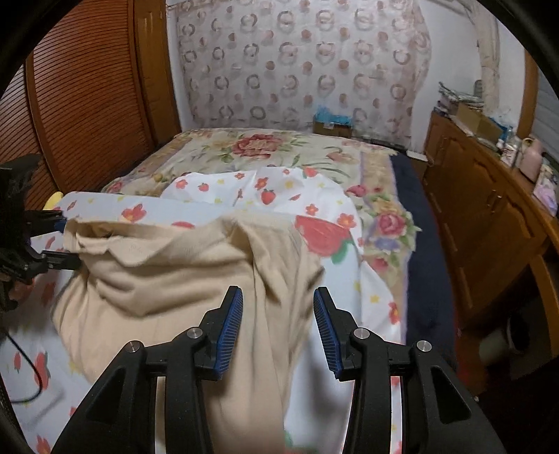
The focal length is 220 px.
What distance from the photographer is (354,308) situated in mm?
169

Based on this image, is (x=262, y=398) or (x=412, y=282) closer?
(x=262, y=398)

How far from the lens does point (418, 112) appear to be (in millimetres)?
1313

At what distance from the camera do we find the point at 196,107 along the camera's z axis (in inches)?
69.95

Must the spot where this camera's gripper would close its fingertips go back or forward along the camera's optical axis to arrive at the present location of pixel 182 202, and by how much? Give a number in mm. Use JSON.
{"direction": "forward", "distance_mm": 147}

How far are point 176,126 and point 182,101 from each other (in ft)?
0.94

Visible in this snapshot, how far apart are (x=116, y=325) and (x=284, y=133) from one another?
1.25 metres

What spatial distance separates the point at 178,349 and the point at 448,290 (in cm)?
63.3

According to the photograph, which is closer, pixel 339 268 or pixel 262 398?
pixel 262 398

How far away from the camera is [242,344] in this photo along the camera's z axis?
105mm

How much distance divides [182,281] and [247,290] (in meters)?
0.05

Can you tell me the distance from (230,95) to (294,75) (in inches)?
24.71

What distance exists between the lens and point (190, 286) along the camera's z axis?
0.14 metres

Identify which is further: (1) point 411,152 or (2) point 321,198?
(1) point 411,152

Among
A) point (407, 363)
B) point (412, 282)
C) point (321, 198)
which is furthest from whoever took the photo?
point (321, 198)

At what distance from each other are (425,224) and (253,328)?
0.73 m

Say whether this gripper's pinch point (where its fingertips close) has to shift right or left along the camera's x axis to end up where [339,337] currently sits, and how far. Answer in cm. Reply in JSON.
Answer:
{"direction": "right", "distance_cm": 2.2}

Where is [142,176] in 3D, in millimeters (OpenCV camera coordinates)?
(-636, -288, 825)

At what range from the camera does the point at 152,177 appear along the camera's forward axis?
32.40 inches

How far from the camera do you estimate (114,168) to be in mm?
879

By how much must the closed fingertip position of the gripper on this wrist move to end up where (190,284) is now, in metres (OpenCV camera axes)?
(-0.064, -0.004, 0.011)

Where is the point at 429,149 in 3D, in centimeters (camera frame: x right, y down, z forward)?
(131.3, -78.2, 142.9)

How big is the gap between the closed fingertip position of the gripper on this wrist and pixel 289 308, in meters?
0.009

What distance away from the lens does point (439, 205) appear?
4.136 ft

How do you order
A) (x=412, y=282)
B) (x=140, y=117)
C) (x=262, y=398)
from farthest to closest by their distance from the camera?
1. (x=140, y=117)
2. (x=412, y=282)
3. (x=262, y=398)

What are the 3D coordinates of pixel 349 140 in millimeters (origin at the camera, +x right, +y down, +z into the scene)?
(411, -576, 1122)

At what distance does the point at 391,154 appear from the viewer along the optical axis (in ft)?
3.35
